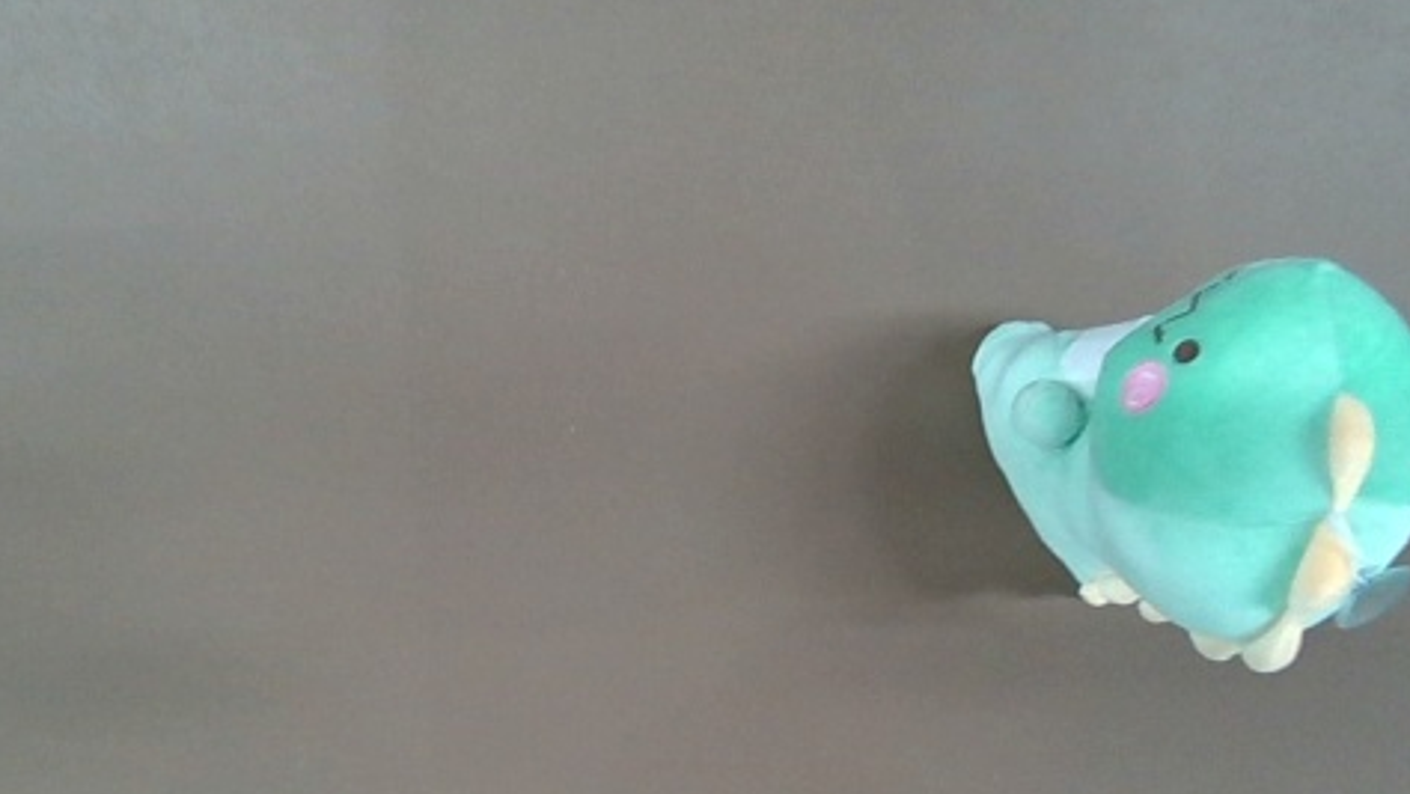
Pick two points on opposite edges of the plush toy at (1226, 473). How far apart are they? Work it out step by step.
Physical size ≈ 12.3 cm
Edges: (1184, 299), (1273, 666)
Size in the image = √((1273 − 1184)² + (666 − 299)²) = 378 px
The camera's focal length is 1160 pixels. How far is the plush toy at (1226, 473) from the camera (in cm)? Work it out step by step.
Distance = focal length × physical size ÷ size in the image = 1160 × 12.3 ÷ 378 = 37.7 cm
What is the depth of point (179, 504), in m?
0.536
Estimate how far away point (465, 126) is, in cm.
48.5
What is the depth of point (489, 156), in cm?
48.9
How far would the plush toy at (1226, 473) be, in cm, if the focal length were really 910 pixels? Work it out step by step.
Distance = focal length × physical size ÷ size in the image = 910 × 12.3 ÷ 378 = 29.6 cm
